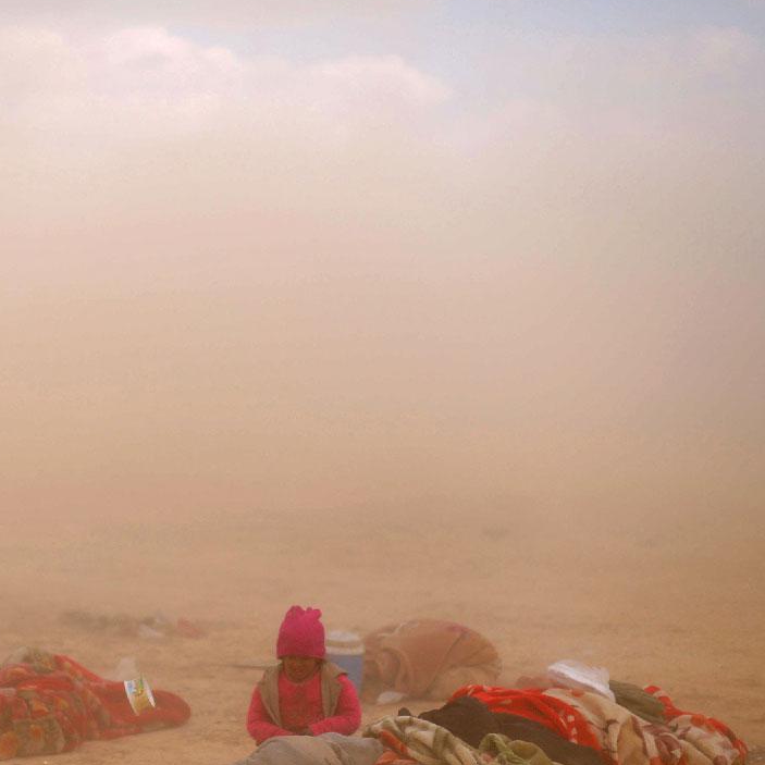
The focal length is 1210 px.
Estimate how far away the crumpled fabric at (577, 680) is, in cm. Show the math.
Endpoints: (546, 669), (612, 690)
True size: about 38.9 cm
Size in pixels = sqrt((612 - 546)^2 + (690 - 669)^2) = 69 px
Distance from the camera = focal length * true size / size in pixels = 1210 * 38.9 / 69 = 682.2 cm
